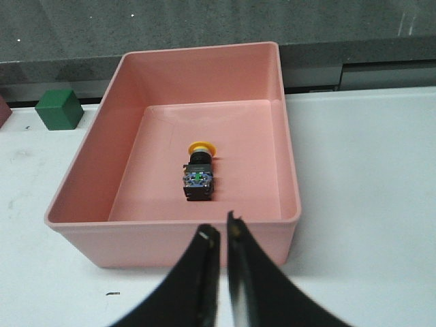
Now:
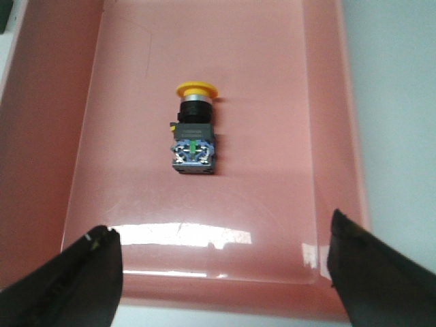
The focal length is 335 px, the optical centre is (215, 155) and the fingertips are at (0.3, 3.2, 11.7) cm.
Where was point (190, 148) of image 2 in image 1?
[195, 178]
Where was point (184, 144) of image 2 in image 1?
[192, 175]
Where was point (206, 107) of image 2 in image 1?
[207, 156]
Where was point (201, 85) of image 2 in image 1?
[204, 143]
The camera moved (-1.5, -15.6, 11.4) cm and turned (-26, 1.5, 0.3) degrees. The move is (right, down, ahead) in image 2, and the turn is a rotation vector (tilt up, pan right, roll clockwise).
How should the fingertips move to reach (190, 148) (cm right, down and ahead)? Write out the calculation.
Match in image 1: (195, 178)
Lens distortion: small
Without the rotation = (195, 178) rotated by (26, -1.5, -0.3) degrees = (184, 19)
Shift in y = 19 - 148 = -129 px
Pixels from centre = 19 - 155 = -136 px
Depth = (focal length · move down - pixels from centre · move ahead) / shift = (335 · (-15.6) - (-136) · 11.4) / (-129) = (-5226 - (-1550.4)) / (-129) = -3675.6 / (-129) = 28.5 cm
Right of the camera = (x - centre x) · depth / focal length = (190 - 215) · 28.5 / 335 = -2.1 cm
Down from the camera = (y - centre y) · depth / focal length = (148 - 155) · 28.5 / 335 = -0.6 cm
Offset = (right, down, depth) - fingertips = (-2.1, -0.6, 28.5) - (0.3, 3.2, 11.7) = (-2.4, -3.8, 16.8) cm
Between the fingers? no
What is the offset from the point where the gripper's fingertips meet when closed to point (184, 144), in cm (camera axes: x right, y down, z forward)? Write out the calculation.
Match in image 1: (192, 175)
Lens distortion: small
Without the rotation = (192, 175) rotated by (26, -1.5, -0.3) degrees = (180, 16)
Shift in y = 16 - 144 = -128 px
Pixels from centre = 16 - 155 = -139 px
Depth = (focal length · move down - pixels from centre · move ahead) / shift = (335 · (-15.6) - (-139) · 11.4) / (-128) = (-5226 - (-1584.6)) / (-128) = -3641.4 / (-128) = 28.4 cm
Right of the camera = (x - centre x) · depth / focal length = (184 - 215) · 28.4 / 335 = -2.6 cm
Down from the camera = (y - centre y) · depth / focal length = (144 - 155) · 28.4 / 335 = -0.9 cm
Offset = (right, down, depth) - fingertips = (-2.6, -0.9, 28.4) - (0.3, 3.2, 11.7) = (-2.9, -4.1, 16.7) cm
Between the fingers? no
